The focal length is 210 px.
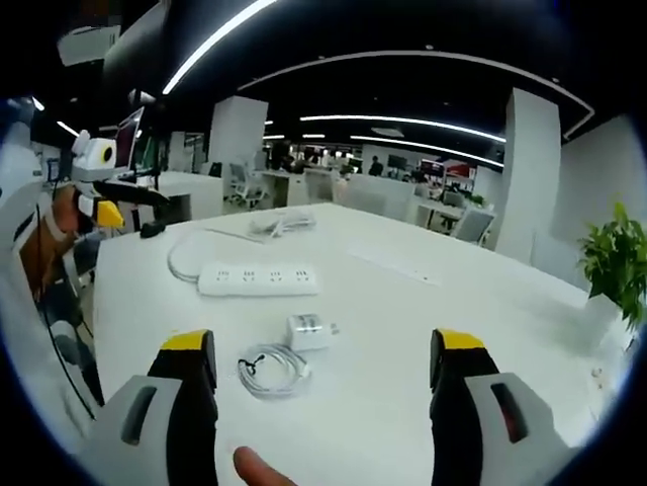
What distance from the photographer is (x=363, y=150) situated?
16.692 feet

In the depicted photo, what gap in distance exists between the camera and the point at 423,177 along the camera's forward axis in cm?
468.9

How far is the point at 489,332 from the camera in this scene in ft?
0.964

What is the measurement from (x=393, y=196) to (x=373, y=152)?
4.363 m

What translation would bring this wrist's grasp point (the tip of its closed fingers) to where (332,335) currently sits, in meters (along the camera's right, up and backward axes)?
(0.000, -0.067, -0.137)

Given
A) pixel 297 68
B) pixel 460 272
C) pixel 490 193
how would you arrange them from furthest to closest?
1. pixel 490 193
2. pixel 297 68
3. pixel 460 272

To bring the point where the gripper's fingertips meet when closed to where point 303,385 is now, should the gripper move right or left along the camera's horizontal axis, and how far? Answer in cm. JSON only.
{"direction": "left", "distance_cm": 3.3}

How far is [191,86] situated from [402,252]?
549.7 cm

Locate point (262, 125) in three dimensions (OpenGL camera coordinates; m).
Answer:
(-1.454, 2.823, -4.405)

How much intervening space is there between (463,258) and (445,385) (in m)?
0.785

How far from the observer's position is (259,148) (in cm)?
453.1

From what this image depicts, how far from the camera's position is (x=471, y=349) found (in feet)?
0.260

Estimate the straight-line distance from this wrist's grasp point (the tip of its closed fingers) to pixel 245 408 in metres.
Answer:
0.148

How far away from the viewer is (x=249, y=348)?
24.0 centimetres

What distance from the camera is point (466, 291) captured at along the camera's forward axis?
0.448m

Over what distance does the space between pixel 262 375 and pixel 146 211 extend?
6.916 feet

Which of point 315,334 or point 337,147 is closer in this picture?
point 315,334

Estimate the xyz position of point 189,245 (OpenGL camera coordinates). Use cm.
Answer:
(-35.6, -0.6, -49.0)

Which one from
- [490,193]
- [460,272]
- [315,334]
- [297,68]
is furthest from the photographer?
[490,193]

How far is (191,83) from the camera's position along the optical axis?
3.081 m

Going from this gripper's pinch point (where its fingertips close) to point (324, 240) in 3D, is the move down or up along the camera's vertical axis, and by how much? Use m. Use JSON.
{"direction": "up", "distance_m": 0.065}

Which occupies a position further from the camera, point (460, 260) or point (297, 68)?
point (297, 68)

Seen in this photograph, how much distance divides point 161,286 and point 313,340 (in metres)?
0.300

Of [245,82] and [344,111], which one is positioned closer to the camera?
[245,82]

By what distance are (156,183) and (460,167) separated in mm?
5844

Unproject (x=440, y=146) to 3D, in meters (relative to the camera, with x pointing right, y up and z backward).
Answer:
(2.915, 2.419, -4.361)

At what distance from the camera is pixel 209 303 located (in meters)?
0.306
